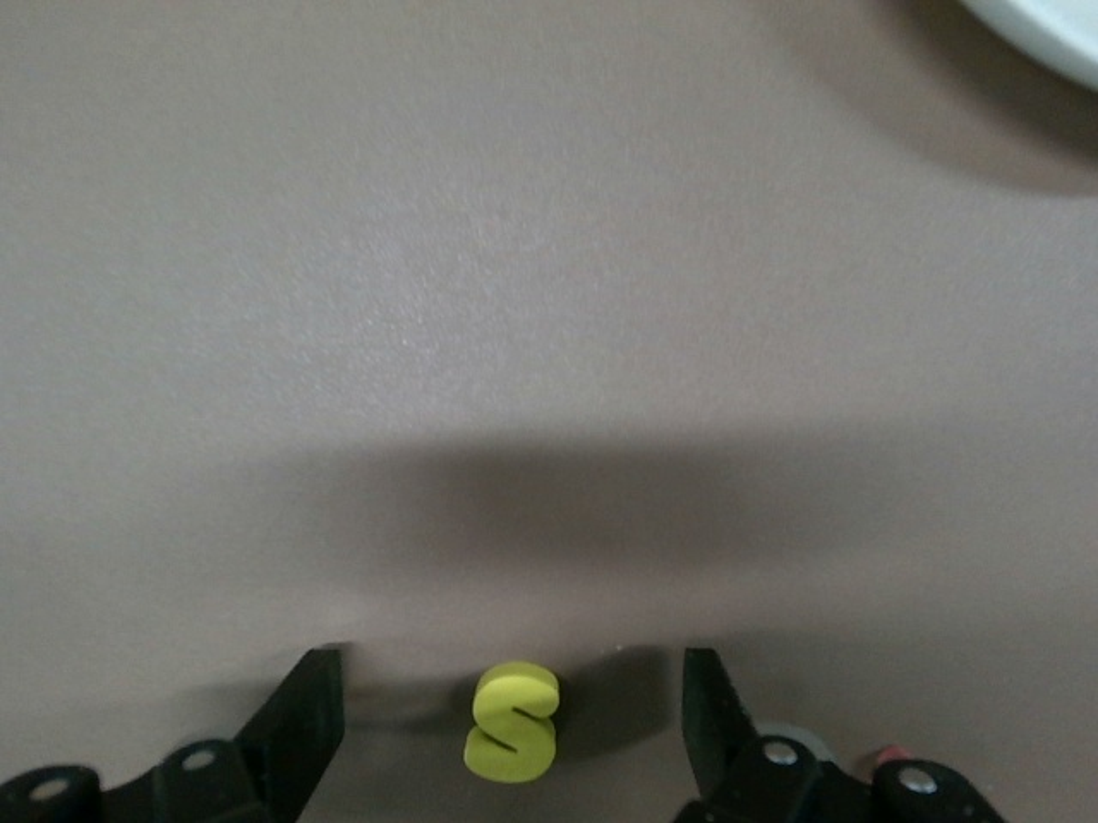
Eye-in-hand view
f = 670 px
Measured across, the yellow letter comes to 1.9 centimetres.
The length of the yellow letter is about 2.7 centimetres.
The yellow letter appears at a camera distance of 15.2 centimetres.
